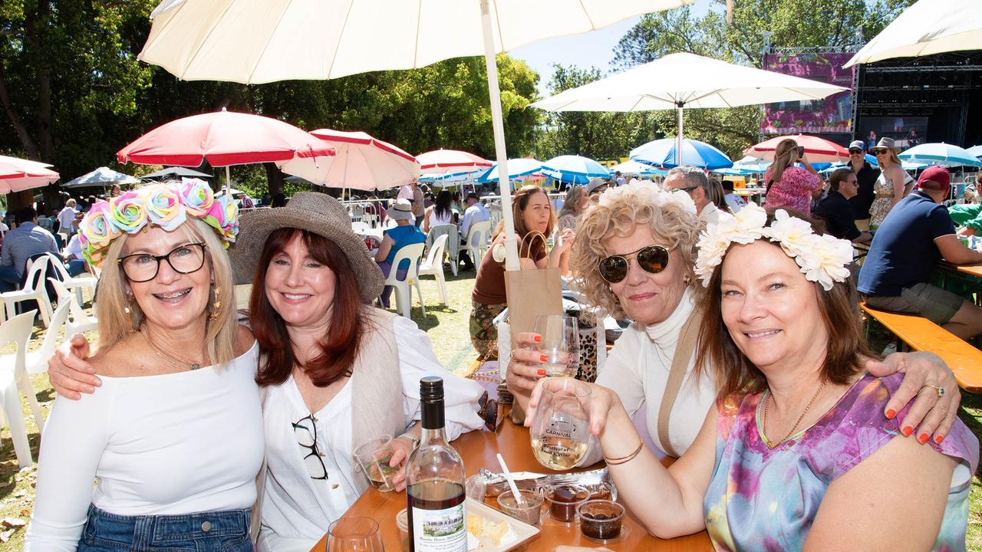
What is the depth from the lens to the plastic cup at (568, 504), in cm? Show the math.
Opposite edges: (545, 496), (590, 496)
Actual size parallel to the image plane ≈ 12.8 cm
Size in the image = 590 - 545 = 45 px
Focal length ≈ 610 px
Depth = focal length × actual size / size in the image = 610 × 12.8 / 45 = 173.5 cm
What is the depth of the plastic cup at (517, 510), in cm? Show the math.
Opposite edges: (496, 501), (543, 501)
Actual size parallel to the image plane ≈ 12.9 cm
Size in the image = 543 - 496 = 47 px
Depth = focal length × actual size / size in the image = 610 × 12.9 / 47 = 167.4 cm
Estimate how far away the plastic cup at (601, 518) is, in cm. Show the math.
Opposite edges: (577, 514), (625, 514)
Actual size parallel to the image plane ≈ 12.8 cm
Size in the image = 625 - 577 = 48 px
Depth = focal length × actual size / size in the image = 610 × 12.8 / 48 = 162.7 cm
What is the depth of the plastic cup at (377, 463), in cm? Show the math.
Opposite edges: (382, 435), (382, 491)
Actual size parallel to the image plane ≈ 17.6 cm
Size in the image = 491 - 435 = 56 px
Depth = focal length × actual size / size in the image = 610 × 17.6 / 56 = 191.7 cm
